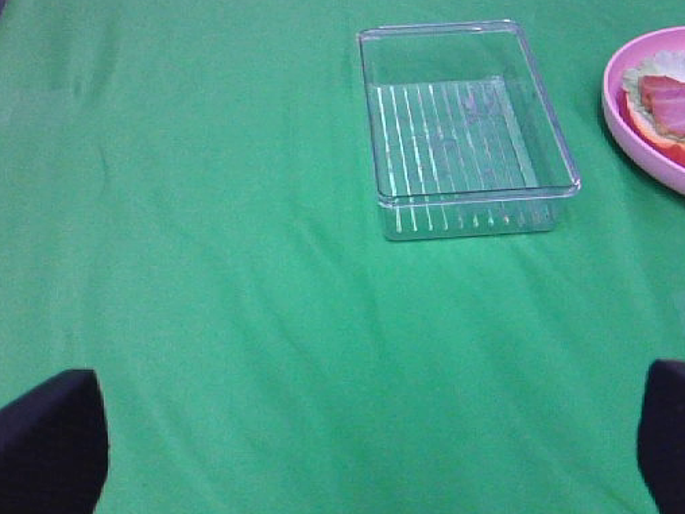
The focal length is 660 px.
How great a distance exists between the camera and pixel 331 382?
396 mm

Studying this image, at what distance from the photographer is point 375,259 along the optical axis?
0.450 m

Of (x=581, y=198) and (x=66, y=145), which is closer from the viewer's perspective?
(x=581, y=198)

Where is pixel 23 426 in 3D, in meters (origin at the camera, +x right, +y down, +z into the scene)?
(-0.045, 0.024, 0.097)

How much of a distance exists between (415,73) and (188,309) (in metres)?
0.281

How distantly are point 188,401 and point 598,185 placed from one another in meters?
0.324

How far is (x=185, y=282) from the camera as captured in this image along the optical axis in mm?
443

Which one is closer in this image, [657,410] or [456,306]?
[657,410]

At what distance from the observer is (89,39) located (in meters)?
0.611

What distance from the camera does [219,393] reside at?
1.292 feet

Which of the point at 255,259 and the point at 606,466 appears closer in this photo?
the point at 606,466

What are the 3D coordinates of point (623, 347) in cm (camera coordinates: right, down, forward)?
(17.2, 5.5, 40.4)

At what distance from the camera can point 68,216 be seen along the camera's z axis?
0.481 m

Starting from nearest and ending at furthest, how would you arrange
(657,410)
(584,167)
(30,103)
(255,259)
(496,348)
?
(657,410)
(496,348)
(255,259)
(584,167)
(30,103)

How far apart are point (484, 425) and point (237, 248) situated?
200 mm

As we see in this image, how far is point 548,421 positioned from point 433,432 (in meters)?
0.065

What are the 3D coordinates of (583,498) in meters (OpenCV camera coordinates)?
(0.126, 0.126, 0.351)

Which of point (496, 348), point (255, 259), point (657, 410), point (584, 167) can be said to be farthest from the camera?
point (584, 167)

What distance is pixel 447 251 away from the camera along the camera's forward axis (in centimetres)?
45.2

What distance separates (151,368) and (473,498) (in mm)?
199

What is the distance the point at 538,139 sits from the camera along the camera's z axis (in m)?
0.493

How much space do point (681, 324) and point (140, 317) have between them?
13.35 inches

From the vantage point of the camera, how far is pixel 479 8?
0.631 metres
